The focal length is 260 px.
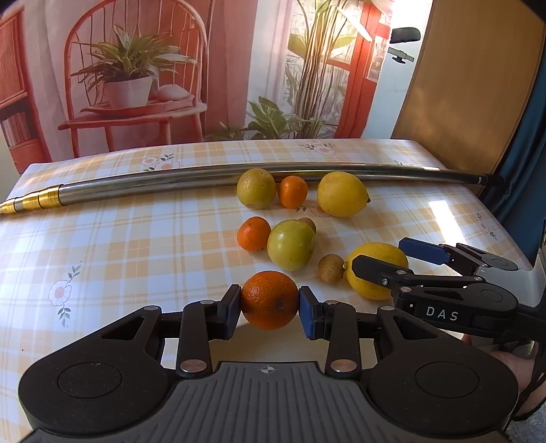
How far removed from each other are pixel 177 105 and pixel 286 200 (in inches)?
22.58

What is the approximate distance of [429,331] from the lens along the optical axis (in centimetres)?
7.0

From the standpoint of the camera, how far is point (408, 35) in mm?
666

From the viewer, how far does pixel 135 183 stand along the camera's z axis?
0.316 metres

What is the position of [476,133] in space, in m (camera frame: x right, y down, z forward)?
(0.597, -0.274, 0.502)

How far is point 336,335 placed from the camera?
7.6 cm

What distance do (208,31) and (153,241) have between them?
60.6 cm

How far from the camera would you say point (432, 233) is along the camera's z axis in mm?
345

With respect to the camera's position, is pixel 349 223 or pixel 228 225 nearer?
pixel 228 225

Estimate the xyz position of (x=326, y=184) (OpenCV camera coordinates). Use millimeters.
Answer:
(75, -57, 314)

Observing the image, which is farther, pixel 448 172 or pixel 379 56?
pixel 379 56

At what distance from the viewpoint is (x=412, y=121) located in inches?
25.32

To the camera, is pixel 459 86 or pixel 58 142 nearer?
pixel 459 86

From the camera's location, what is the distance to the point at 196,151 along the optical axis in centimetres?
43.2

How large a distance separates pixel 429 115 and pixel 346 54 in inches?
12.53

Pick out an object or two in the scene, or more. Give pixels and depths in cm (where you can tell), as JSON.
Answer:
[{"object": "metal pole", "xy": [170, 182], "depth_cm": 32.9}, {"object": "checked tablecloth", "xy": [136, 258], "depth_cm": 26.0}, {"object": "green-yellow fruit", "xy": [290, 245], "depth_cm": 25.1}, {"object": "lemon", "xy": [370, 288]}, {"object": "orange", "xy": [269, 300], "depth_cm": 12.6}]

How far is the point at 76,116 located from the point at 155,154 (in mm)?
550

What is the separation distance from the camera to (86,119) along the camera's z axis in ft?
2.095
